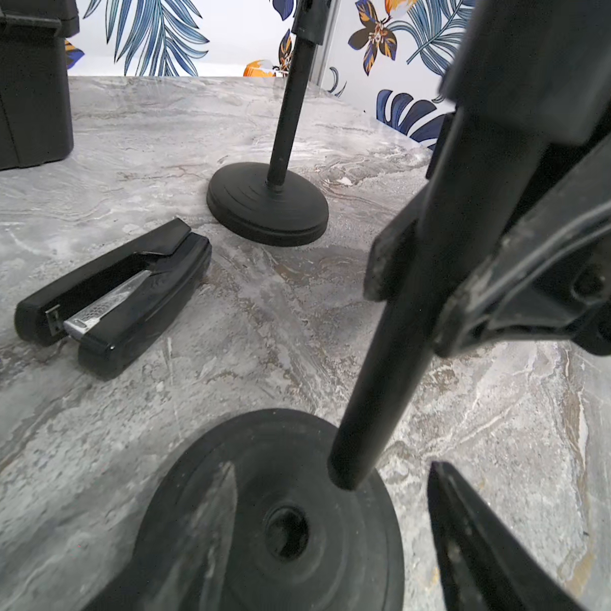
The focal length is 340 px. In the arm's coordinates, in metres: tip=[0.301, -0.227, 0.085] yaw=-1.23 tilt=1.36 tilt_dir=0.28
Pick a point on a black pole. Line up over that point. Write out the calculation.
Black pole: pixel (302, 62)
Spot straight below the gripper: (287, 555)
Offset right in the picture ≈ -0.041 m (as if seen from straight overhead; perspective puts the point's pixel right of the landing spot)
Offset up in the picture ≈ 0.265 m
Picture right, in the arm's axes = (cos(yaw), sin(yaw)) = (cos(-1.23), sin(-1.23)) = (0.334, -0.942)
Picture up, in the arm's axes = (-sin(yaw), cos(yaw)) = (0.942, 0.334)
Move = offset right * picture right + offset up * picture up = -0.041 * (0.334, -0.942) + 0.265 * (0.942, 0.334) = (0.236, 0.127) m
Goal = tip + move = (0.301, -0.227) + (0.236, 0.127) = (0.537, -0.100) m
Distance to move = sqrt(0.236^2 + 0.127^2) = 0.268 m
Already lined up (within 0.02 m)? 0.268 >= 0.02, so no
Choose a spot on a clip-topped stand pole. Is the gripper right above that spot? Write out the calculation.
Clip-topped stand pole: pixel (265, 202)
Spot straight below the gripper: (287, 555)
Offset right in the picture ≈ -0.049 m
Offset up in the picture ≈ 0.237 m
Picture right, in the arm's axes = (cos(yaw), sin(yaw)) = (cos(-1.23), sin(-1.23)) = (0.334, -0.942)
Picture up, in the arm's axes = (-sin(yaw), cos(yaw)) = (0.942, 0.334)
Move = offset right * picture right + offset up * picture up = -0.049 * (0.334, -0.942) + 0.237 * (0.942, 0.334) = (0.207, 0.125) m
Goal = tip + move = (0.301, -0.227) + (0.207, 0.125) = (0.508, -0.102) m
Distance to move = sqrt(0.207^2 + 0.125^2) = 0.242 m
Lined up (within 0.02 m)? 0.242 >= 0.02, so no
